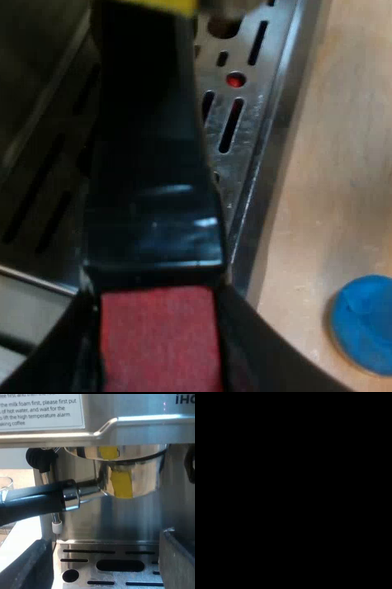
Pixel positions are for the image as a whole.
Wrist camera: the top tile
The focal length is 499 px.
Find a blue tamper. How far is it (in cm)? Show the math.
Pixel: (364, 321)
Edges: (361, 277), (361, 365)
Size in the image = 365 − 277 = 88 px
Physical size ≈ 4.3 cm
Distance from the camera = focal length × physical size ÷ size in the image = 499 × 4.3 ÷ 88 = 24.4 cm
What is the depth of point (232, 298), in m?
0.10
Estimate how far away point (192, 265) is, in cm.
8.6
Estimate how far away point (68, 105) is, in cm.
26.3
